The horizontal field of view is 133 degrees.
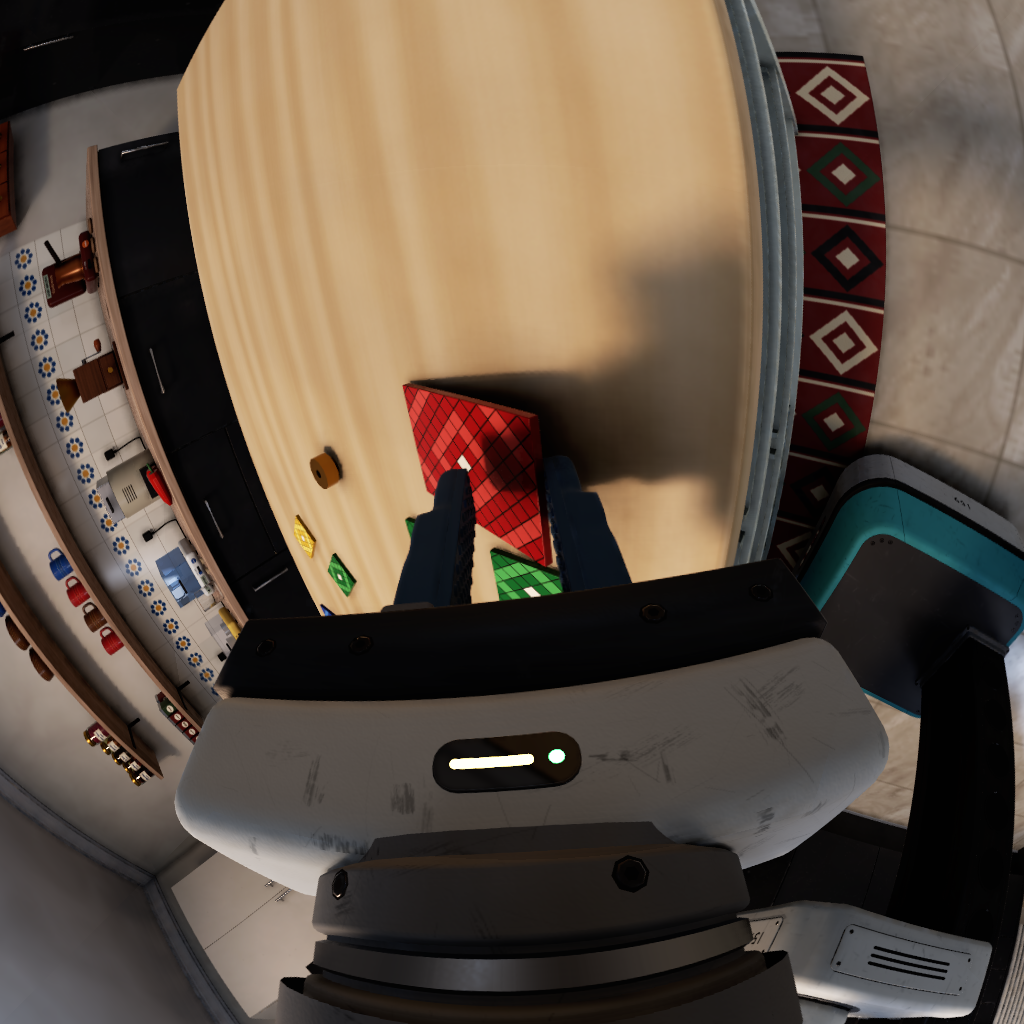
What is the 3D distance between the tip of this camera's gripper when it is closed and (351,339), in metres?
0.13

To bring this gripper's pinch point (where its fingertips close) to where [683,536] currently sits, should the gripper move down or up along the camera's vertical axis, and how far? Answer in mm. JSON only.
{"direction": "down", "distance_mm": 18}

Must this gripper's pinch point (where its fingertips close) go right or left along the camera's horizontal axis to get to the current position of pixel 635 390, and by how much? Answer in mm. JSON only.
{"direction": "right", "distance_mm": 42}

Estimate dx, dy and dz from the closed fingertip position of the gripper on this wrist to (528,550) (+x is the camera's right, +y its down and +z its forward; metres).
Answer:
(0.008, 0.025, 0.010)

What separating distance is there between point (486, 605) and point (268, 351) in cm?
32.2

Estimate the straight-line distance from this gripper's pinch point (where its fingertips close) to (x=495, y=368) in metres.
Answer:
0.05

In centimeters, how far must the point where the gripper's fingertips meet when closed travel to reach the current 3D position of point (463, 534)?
4.2

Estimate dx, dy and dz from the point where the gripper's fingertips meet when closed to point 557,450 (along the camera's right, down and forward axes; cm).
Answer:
(1.9, -1.4, 0.7)

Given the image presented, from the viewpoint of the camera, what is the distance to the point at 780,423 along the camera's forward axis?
0.53 meters

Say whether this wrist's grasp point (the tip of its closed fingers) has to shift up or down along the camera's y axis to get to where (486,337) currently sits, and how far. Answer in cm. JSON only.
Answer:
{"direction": "up", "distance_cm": 5.9}

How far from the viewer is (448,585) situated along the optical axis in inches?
4.09

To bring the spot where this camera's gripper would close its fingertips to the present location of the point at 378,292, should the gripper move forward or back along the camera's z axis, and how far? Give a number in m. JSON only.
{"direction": "forward", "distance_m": 0.025}

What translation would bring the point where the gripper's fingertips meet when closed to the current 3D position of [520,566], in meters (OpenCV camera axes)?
(0.006, 0.036, 0.051)

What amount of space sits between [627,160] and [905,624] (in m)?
0.88

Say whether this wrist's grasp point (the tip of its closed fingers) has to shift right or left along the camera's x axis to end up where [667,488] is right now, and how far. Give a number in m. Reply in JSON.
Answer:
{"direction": "right", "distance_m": 0.055}

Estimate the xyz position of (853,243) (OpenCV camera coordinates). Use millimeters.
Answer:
(634, -498, 539)

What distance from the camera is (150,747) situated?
1425 mm

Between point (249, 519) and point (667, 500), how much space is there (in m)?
1.38

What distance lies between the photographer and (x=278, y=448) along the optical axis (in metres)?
0.37

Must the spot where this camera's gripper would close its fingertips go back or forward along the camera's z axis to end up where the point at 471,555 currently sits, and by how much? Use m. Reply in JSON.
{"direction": "back", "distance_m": 0.026}
